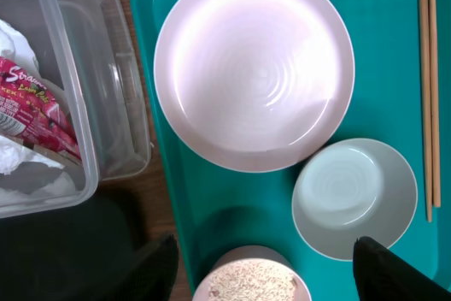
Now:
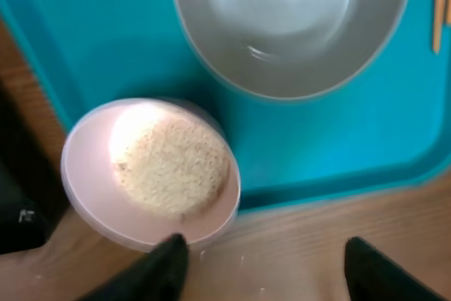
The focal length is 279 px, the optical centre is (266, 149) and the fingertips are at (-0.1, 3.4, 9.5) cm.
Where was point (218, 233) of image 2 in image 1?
out of view
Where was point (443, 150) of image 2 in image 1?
[441, 283]
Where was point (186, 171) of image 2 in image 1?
[264, 299]
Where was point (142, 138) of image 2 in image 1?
[233, 273]
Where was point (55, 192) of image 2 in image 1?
out of view
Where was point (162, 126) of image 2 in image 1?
[250, 265]
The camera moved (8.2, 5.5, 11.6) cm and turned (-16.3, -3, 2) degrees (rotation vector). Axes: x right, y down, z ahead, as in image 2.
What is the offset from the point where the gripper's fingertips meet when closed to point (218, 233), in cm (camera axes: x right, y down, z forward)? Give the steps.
Same point in image 1: out of view, so can't triangulate
Depth by eye ≈ 21.4 cm
Right of the camera = (x - centre x) * depth / focal length = (218 - 266) * 21.4 / 279 = -3.7 cm
Down from the camera = (y - centre y) * depth / focal length = (233 - 149) * 21.4 / 279 = 6.4 cm
Offset = (right, down, depth) - fingertips = (-3.7, 6.4, 21.4) - (-0.1, 3.4, 9.5) = (-3.6, 3.0, 11.9) cm
Would closing now pinch that exact spot? no
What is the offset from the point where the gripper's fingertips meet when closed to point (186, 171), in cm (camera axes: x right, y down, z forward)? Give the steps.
Same point in image 1: (264, 299)
Lens distortion: small
Without the rotation = (264, 299) rotated by (16.3, 3, -2) degrees = (282, 208)
Disparity in x = 282 - 186 = 96 px
Pixels from centre = 282 - 266 = 16 px
Depth = (focal length * move right - pixels from centre * move ahead) / disparity = (279 * 8.2 - 16 * 11.6) / 96 = (2287.8 - 185.6) / 96 = 2102.2 / 96 = 21.9 cm
Right of the camera = (x - centre x) * depth / focal length = (186 - 266) * 21.9 / 279 = -6.3 cm
Down from the camera = (y - centre y) * depth / focal length = (171 - 149) * 21.9 / 279 = 1.7 cm
Offset = (right, down, depth) - fingertips = (-6.3, 1.7, 21.9) - (-0.1, 3.4, 9.5) = (-6.2, -1.7, 12.4) cm
Would closing now pinch that exact spot? no
